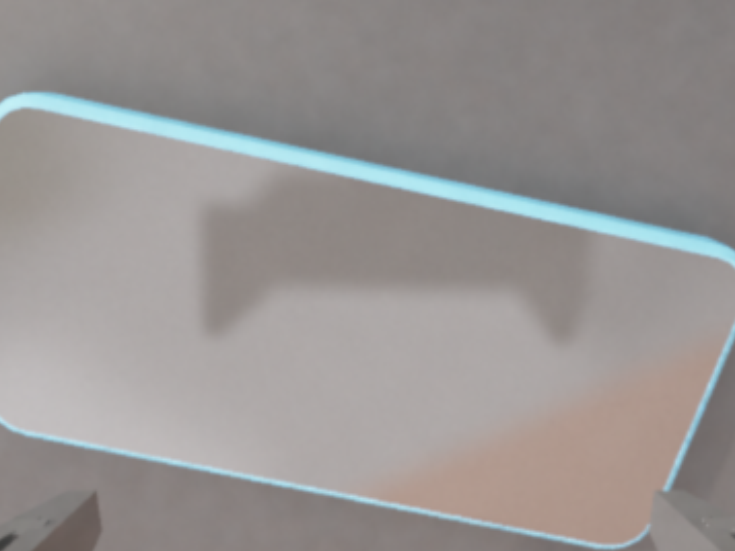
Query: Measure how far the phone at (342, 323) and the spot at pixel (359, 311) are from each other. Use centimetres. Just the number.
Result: 0.4
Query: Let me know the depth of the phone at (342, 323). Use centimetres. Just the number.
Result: 14.1
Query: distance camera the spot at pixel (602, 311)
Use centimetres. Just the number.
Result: 13.8
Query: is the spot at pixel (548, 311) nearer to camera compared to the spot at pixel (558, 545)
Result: yes
